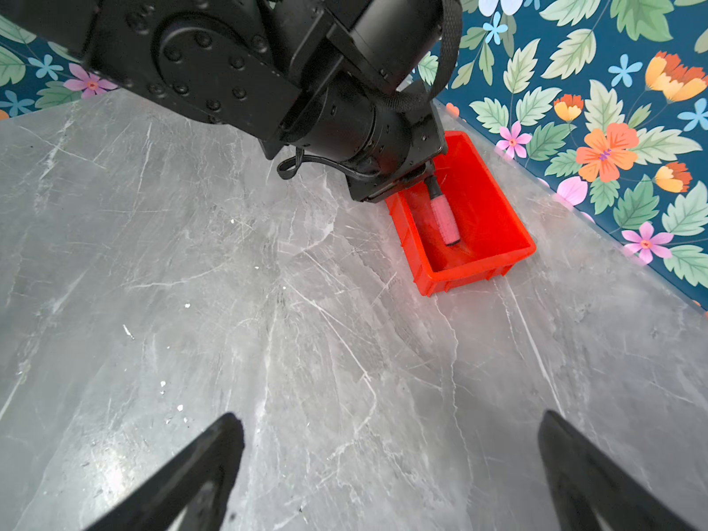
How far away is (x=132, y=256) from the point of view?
1.125ft

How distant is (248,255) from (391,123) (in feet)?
0.73

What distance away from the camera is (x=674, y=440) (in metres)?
0.29

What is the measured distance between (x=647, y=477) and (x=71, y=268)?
1.995 feet

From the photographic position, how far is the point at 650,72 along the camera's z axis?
31.6 centimetres

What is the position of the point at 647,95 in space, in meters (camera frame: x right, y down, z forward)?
(0.353, -0.191, 0.327)

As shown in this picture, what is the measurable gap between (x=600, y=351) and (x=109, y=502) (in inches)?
19.14

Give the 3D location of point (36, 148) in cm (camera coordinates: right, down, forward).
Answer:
(-40.3, -14.0, 41.0)

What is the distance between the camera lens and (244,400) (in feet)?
0.92

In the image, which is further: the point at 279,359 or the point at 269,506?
the point at 279,359

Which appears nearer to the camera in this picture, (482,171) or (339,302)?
(339,302)

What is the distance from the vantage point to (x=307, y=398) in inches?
11.20

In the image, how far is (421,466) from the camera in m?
0.26

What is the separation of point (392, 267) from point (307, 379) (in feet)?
0.50

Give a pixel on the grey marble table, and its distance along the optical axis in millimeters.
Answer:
[173,275], 334 millimeters

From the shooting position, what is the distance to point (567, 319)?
1.139 feet

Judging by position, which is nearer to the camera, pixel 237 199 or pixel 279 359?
pixel 279 359

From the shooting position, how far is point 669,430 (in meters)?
0.29
